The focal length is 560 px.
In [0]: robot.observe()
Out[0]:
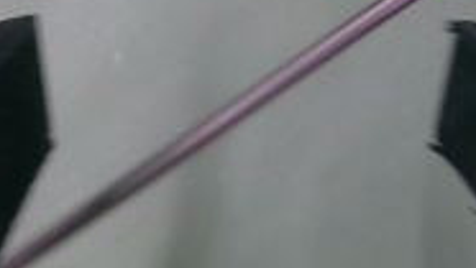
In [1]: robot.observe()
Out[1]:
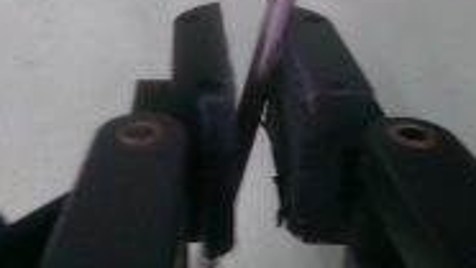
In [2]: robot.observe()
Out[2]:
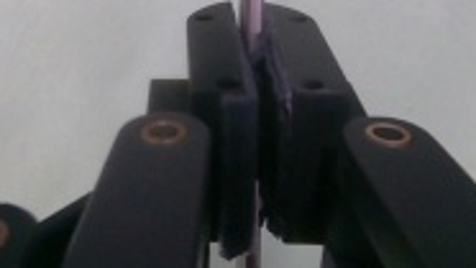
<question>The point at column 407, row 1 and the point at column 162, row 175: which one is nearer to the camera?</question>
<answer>the point at column 162, row 175</answer>
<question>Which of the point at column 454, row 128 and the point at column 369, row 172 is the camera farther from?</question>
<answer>the point at column 454, row 128</answer>
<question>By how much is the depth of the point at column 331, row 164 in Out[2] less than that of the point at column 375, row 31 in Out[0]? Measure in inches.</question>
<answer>4.0 inches</answer>
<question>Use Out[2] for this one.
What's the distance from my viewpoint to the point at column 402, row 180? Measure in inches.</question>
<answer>2.8 inches</answer>
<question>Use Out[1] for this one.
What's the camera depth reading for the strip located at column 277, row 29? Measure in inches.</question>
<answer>4.0 inches</answer>
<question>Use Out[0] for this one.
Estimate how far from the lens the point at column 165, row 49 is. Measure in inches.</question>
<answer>7.3 inches</answer>
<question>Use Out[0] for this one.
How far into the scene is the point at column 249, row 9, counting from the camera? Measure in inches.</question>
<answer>7.5 inches</answer>
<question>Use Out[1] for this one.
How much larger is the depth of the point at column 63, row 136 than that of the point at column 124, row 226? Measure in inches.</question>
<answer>3.6 inches</answer>
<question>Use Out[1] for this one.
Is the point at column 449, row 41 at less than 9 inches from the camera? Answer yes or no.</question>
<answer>yes</answer>
